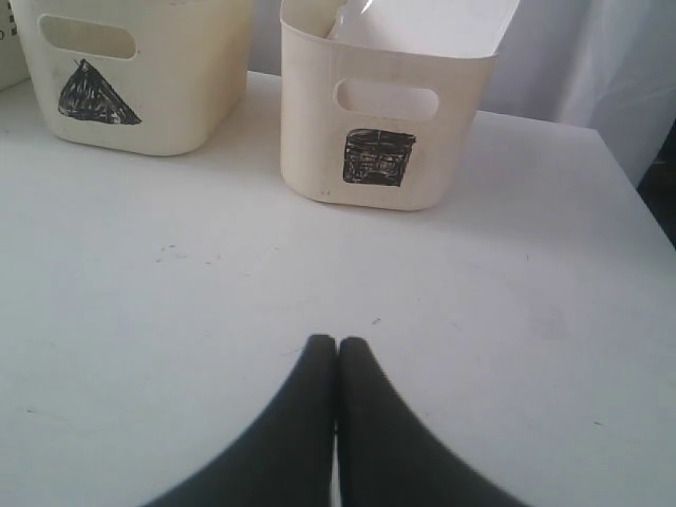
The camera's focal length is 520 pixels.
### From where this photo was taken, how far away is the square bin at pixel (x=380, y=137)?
419 mm

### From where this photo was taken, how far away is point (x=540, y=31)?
744 mm

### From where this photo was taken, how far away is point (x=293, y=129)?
455 mm

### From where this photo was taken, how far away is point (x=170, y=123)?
473 mm

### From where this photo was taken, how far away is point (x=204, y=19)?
434 mm

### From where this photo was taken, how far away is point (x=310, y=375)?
95 mm

